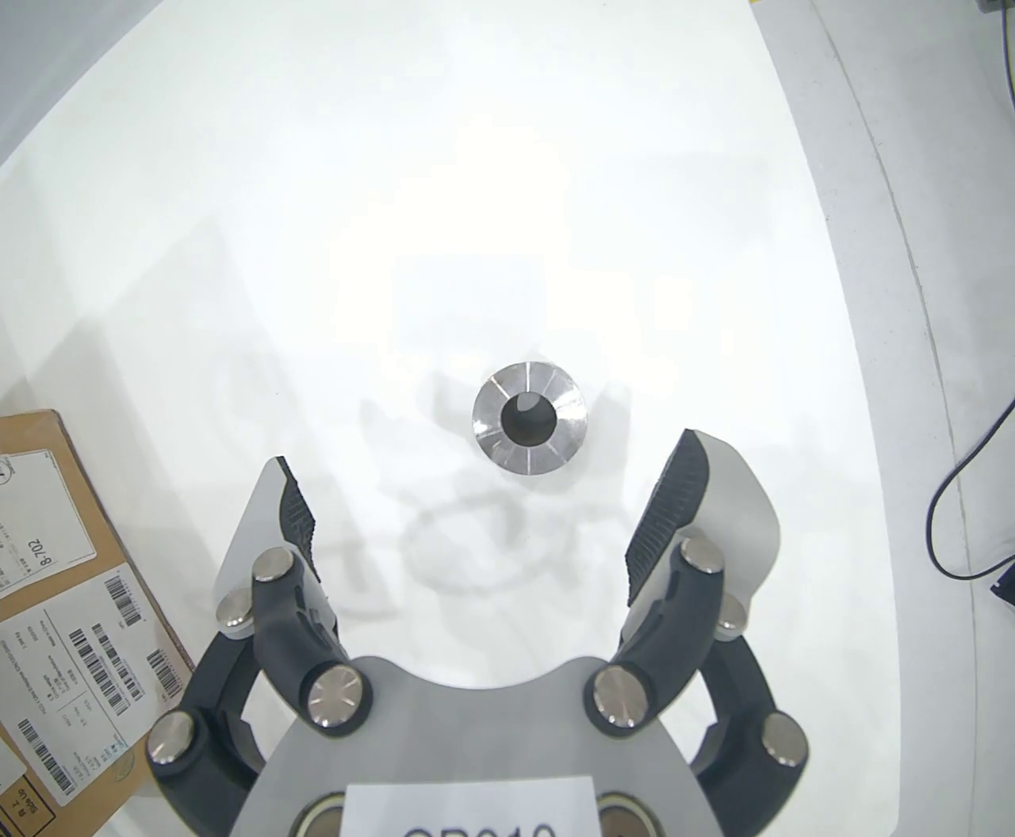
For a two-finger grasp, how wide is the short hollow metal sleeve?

It measures about 0.038 meters.

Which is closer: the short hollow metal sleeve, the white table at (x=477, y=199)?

The short hollow metal sleeve is closer to the camera.

